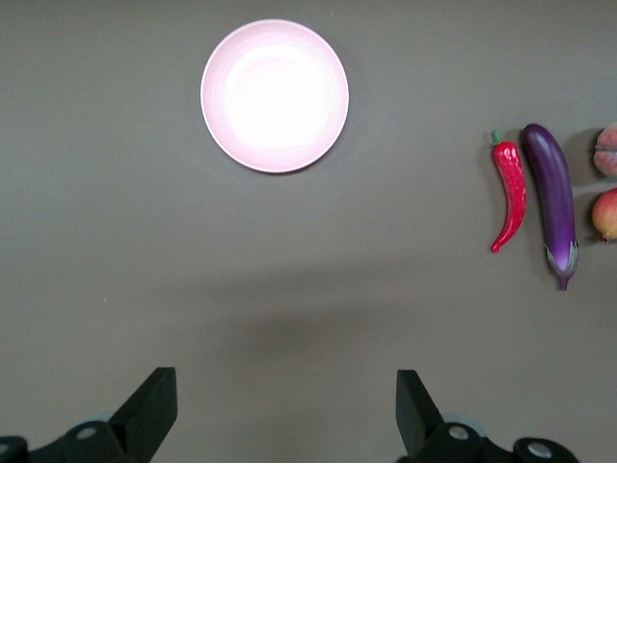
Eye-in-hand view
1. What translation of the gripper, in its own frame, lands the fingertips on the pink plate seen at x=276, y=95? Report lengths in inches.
left by 1.5 in; up by 8.8 in; forward by 14.5 in
